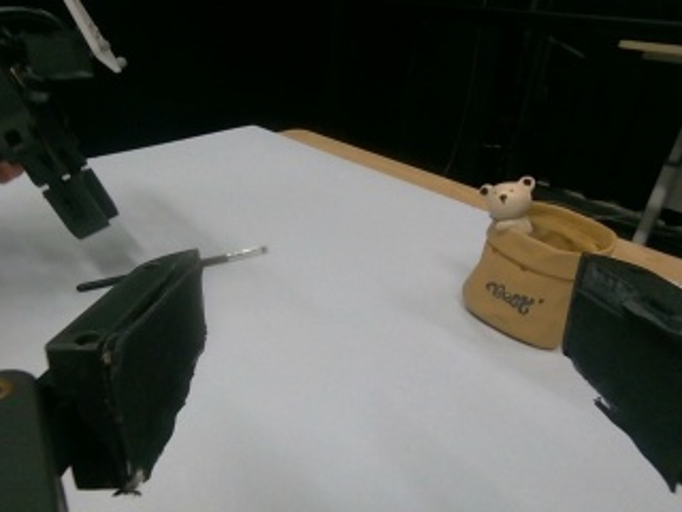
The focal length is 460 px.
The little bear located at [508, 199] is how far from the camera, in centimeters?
About 29.0 centimetres
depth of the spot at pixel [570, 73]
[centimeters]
About 194.8 centimetres
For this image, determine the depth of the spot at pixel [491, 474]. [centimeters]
About 23.1 centimetres
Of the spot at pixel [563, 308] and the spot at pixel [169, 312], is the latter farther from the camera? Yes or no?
No
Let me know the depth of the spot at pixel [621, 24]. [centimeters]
About 93.0 centimetres
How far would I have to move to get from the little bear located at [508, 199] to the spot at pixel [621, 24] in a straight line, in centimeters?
About 89.8 centimetres
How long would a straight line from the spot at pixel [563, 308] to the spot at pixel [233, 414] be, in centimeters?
About 21.2 centimetres
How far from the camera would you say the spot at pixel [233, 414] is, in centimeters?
About 25.4 centimetres
